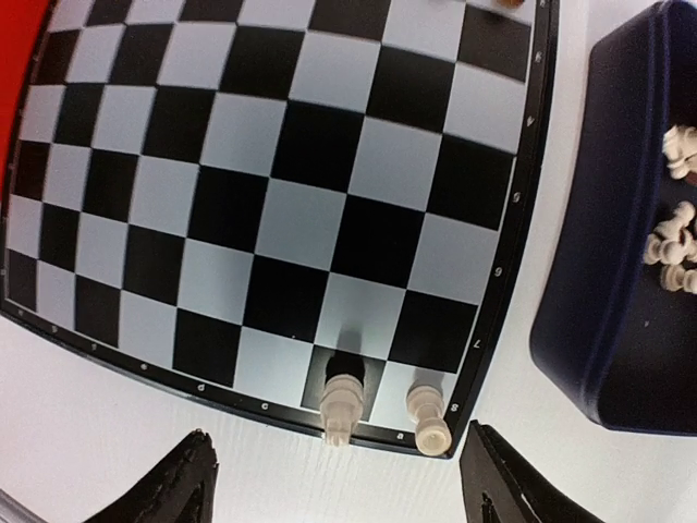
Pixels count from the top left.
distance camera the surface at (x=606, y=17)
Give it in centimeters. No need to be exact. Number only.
14

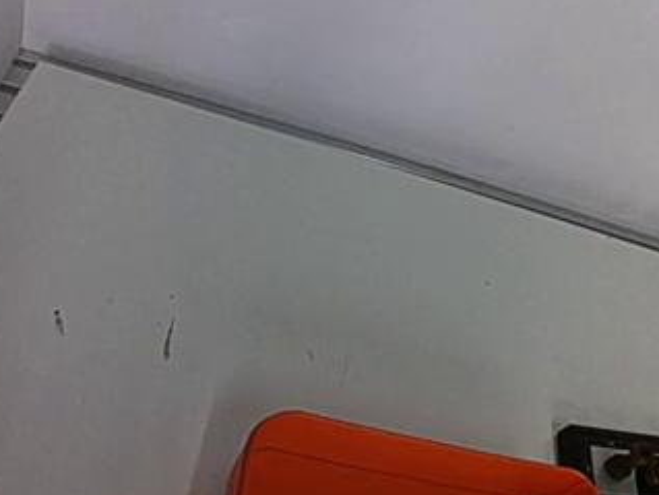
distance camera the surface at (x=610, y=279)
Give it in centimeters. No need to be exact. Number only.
52

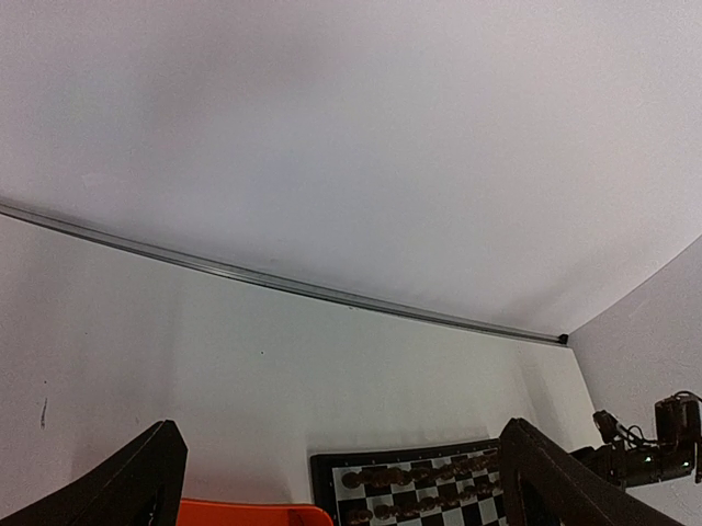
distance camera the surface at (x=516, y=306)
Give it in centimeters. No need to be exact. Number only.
63

